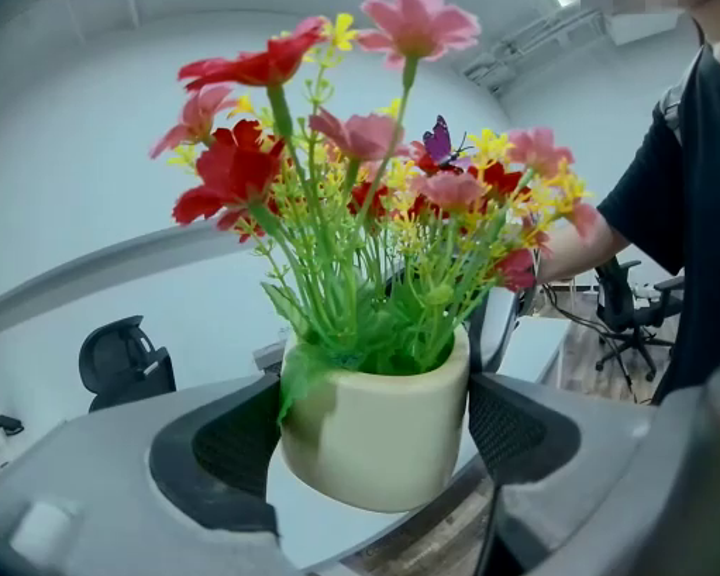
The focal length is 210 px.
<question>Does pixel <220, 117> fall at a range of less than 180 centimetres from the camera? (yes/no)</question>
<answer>Yes</answer>
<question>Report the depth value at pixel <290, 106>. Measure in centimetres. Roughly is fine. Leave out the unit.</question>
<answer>93</answer>
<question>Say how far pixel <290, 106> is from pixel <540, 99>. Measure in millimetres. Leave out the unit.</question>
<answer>2975</answer>
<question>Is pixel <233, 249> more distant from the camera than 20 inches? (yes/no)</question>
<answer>Yes</answer>
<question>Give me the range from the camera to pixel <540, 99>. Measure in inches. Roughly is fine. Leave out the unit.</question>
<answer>59</answer>
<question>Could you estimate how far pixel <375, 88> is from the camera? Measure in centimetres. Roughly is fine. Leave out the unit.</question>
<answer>114</answer>
